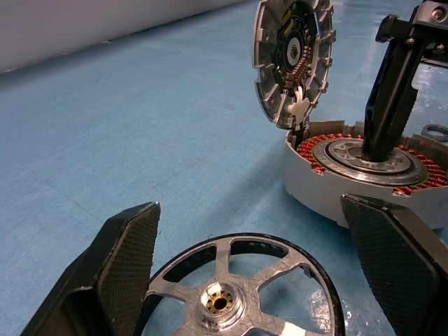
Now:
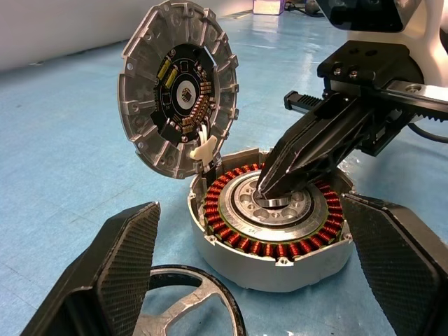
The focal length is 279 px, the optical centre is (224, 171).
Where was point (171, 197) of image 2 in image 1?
[244, 170]
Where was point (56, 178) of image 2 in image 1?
[134, 148]
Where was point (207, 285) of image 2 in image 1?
[294, 254]
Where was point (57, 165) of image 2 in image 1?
[135, 135]
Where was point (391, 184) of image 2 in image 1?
out of view
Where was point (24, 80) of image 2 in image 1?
[98, 57]
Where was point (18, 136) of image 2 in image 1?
[98, 108]
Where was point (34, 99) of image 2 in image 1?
[108, 74]
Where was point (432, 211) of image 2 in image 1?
out of view
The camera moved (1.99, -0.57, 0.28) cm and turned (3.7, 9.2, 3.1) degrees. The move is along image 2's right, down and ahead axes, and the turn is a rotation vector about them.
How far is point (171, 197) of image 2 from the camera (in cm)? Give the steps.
Same point in image 1: (244, 170)
Lens distortion: small
Without the rotation = (244, 170) rotated by (-3.7, -9.2, -3.1) degrees = (200, 188)
Parallax in x = 200 − 171 = 29 px
Pixels from centre = 200 − 224 = -24 px
Depth = (focal length × move right − pixels from centre × move ahead) ÷ parallax = (279 × 1.99 − (-24) × 0.28) ÷ 29 = (555.21 − (-6.72)) ÷ 29 = 561.93 ÷ 29 = 19.4 cm
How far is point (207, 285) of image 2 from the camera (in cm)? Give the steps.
Same point in image 1: (294, 254)
Lens distortion: small
Without the rotation = (294, 254) rotated by (-3.7, -9.2, -3.1) degrees = (254, 269)
Parallax in x = 254 − 207 = 47 px
Pixels from centre = 254 − 224 = 30 px
Depth = (focal length × move right − pixels from centre × move ahead) ÷ parallax = (279 × 1.99 − 30 × 0.28) ÷ 47 = (555.21 − 8.4) ÷ 47 = 546.81 ÷ 47 = 11.6 cm
